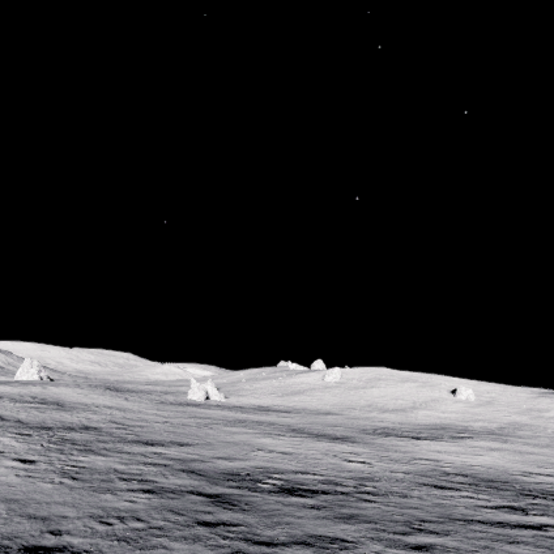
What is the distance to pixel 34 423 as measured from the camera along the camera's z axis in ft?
92.7

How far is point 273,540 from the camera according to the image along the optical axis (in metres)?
10.2

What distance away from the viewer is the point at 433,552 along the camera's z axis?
33.3 feet

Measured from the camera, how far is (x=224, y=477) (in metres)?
17.0

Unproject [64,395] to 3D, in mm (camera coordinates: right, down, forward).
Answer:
(-25300, 14798, 49869)

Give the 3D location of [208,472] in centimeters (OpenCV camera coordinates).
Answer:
(-299, 880, 1775)

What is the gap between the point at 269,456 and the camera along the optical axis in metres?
23.1

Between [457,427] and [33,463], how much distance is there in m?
45.6

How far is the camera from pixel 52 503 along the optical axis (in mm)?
11877

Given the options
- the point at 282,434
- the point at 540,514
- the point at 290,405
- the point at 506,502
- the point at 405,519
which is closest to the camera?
the point at 405,519

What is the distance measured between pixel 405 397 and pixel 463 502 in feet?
181

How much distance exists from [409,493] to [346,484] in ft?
8.75

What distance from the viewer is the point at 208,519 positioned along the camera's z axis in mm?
11489

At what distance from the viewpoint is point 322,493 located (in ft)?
51.0

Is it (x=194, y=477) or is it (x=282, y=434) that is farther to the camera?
(x=282, y=434)

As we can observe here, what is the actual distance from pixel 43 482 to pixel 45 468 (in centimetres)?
243

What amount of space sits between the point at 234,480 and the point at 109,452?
7693mm

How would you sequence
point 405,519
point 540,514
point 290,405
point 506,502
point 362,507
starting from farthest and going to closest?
point 290,405
point 506,502
point 540,514
point 362,507
point 405,519

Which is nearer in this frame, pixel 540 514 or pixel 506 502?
pixel 540 514

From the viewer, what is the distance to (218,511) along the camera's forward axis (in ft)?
40.3

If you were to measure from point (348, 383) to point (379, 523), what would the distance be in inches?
2657

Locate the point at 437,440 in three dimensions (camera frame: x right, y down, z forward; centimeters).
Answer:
(1457, 1529, 3607)

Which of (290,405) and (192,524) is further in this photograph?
(290,405)
